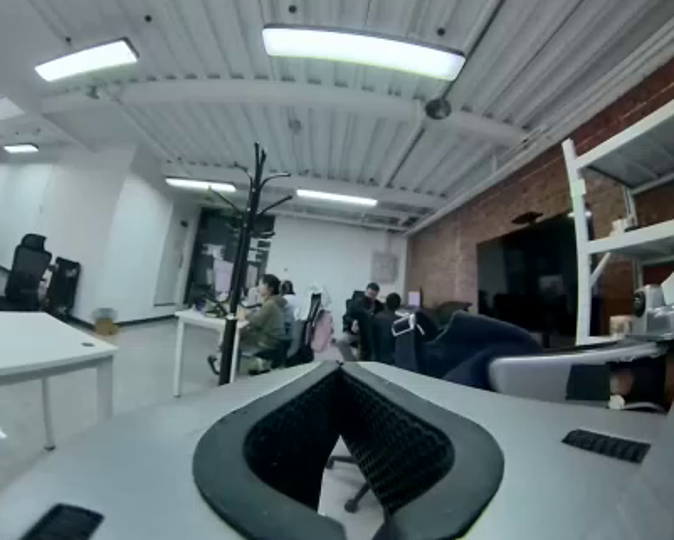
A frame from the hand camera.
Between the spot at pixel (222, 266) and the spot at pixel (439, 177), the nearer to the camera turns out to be the spot at pixel (222, 266).
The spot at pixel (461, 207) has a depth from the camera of 324 centimetres.
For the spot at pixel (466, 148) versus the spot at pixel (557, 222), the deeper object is the spot at pixel (466, 148).
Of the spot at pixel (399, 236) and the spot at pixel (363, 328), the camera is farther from the spot at pixel (399, 236).
